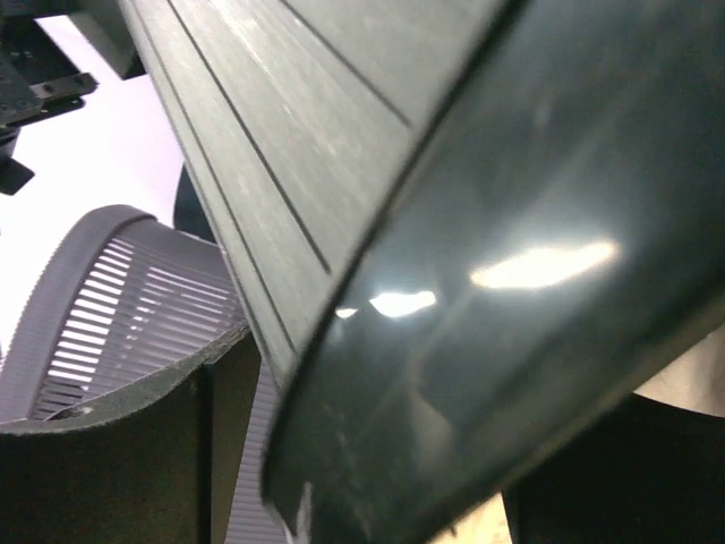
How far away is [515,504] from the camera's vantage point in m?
0.105

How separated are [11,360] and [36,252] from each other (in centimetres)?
72.1

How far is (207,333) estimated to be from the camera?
282mm

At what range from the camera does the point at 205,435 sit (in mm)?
99

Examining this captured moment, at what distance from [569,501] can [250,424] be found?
0.243 meters

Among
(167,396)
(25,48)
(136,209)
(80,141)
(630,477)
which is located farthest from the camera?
(80,141)

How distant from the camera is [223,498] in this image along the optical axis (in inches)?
4.36

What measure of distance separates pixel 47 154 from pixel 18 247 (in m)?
0.188

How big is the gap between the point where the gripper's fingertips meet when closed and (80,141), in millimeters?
966

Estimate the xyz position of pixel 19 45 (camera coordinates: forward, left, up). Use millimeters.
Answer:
(249, 198, 131)

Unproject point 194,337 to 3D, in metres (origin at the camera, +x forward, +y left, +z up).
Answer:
(0.278, 0.110, -0.037)

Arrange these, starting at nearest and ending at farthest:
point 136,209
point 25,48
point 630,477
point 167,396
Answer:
point 630,477, point 167,396, point 25,48, point 136,209

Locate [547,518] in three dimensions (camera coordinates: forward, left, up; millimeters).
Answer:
(87, -35, -48)

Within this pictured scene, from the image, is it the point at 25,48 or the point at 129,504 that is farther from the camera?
the point at 25,48

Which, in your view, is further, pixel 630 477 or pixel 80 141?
pixel 80 141

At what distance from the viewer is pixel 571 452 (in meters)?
0.077

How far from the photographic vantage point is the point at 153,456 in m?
0.075

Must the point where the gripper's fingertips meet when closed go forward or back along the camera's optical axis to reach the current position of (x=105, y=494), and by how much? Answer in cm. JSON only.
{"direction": "back", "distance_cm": 8.7}

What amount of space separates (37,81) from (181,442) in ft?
0.863

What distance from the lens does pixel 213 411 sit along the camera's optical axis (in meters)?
0.104

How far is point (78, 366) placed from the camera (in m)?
0.247

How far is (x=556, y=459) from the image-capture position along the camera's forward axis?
0.270ft

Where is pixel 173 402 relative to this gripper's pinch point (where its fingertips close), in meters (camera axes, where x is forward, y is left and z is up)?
(-0.066, 0.036, -0.008)

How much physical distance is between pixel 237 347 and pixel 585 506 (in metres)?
0.089

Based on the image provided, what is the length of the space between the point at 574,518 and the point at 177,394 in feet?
0.250

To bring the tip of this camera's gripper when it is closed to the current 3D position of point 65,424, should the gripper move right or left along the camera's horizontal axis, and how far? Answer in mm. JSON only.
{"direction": "left", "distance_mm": 43}

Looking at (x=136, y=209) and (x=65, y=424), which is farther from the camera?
(x=136, y=209)
